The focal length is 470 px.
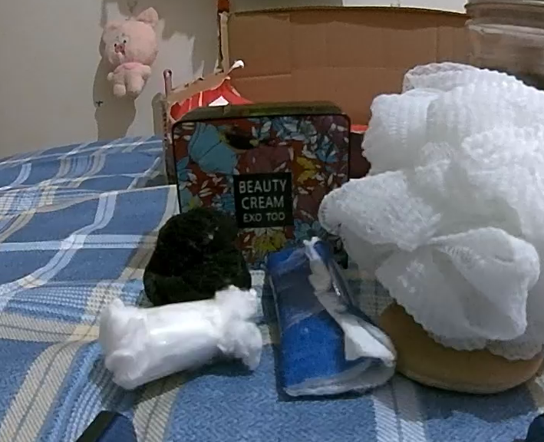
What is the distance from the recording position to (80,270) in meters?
0.205

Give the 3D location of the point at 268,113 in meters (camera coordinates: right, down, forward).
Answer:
(-0.002, -0.041, 0.177)

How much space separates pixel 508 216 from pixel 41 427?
0.437 ft

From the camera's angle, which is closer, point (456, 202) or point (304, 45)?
point (456, 202)

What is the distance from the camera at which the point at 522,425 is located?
10.2cm

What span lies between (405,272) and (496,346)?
3.3 cm

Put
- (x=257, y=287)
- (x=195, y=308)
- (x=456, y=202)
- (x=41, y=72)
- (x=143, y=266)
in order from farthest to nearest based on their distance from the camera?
(x=41, y=72) > (x=143, y=266) > (x=257, y=287) > (x=195, y=308) > (x=456, y=202)

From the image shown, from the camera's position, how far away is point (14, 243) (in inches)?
9.68

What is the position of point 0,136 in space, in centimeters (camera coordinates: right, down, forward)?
(-96.0, -32.3, 144.8)

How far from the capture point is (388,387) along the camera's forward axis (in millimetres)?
123

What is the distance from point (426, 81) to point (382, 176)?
48 millimetres

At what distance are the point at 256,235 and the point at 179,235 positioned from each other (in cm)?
5.0

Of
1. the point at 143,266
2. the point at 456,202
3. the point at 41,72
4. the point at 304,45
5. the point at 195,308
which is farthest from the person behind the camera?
the point at 41,72

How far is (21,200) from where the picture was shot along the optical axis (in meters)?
0.320

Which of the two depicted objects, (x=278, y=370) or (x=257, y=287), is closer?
(x=278, y=370)

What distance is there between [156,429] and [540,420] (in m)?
0.097

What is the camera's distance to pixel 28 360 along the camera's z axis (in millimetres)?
138

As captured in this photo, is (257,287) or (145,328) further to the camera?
(257,287)

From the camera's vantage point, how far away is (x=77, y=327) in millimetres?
158

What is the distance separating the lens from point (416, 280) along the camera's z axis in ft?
0.375

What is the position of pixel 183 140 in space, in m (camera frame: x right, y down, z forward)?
(-0.034, -0.031, 0.177)

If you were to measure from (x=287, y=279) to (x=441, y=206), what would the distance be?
0.226 feet

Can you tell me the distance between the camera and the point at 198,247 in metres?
0.143
